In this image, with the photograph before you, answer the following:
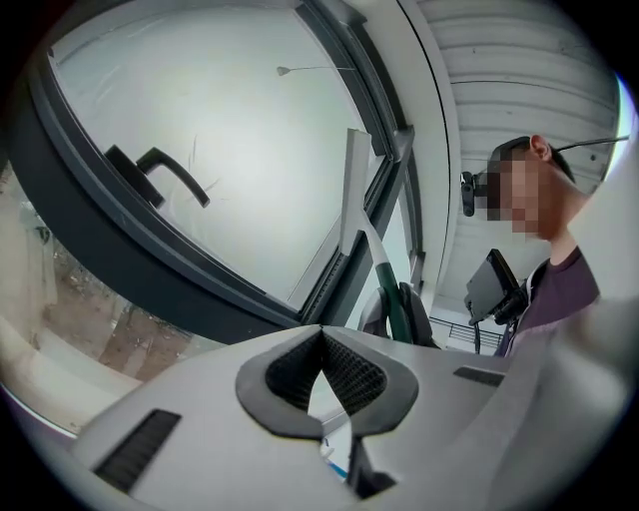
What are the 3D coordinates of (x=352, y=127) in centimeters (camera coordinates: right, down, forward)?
(13.4, -51.0, 49.8)

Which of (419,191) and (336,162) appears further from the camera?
(419,191)

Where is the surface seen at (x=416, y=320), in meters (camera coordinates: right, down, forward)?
(0.103, 0.072, 0.136)

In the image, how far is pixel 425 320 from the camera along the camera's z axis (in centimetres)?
13.6

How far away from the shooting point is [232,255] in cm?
27.4

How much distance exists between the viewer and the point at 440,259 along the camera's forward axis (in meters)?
1.924

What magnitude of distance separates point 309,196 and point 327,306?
0.297 meters

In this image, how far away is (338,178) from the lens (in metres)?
0.480

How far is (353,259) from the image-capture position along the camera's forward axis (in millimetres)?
405

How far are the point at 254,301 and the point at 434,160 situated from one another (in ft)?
5.398

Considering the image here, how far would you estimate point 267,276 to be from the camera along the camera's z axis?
34.1 centimetres

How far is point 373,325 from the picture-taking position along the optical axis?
16.8 cm

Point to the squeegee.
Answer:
(355, 199)

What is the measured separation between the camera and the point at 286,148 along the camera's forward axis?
0.322 m

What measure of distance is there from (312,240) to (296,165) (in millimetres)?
207

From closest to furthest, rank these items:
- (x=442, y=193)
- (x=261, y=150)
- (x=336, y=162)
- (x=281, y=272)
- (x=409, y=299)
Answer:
(x=409, y=299) < (x=261, y=150) < (x=281, y=272) < (x=336, y=162) < (x=442, y=193)

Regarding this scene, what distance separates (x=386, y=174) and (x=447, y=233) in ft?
5.684

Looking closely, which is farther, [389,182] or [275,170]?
[389,182]
